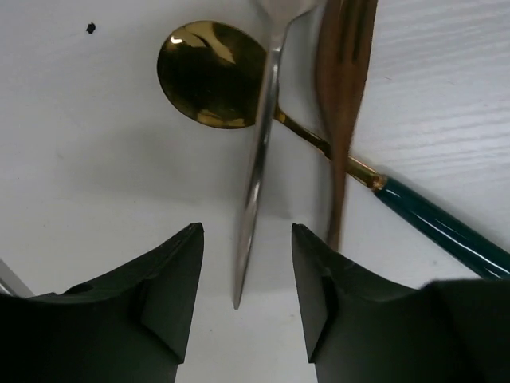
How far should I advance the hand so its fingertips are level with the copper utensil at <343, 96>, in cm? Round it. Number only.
2

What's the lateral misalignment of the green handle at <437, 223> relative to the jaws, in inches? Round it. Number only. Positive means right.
3

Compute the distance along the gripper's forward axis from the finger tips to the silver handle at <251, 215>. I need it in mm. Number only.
11

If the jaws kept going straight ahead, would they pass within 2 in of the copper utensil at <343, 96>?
no

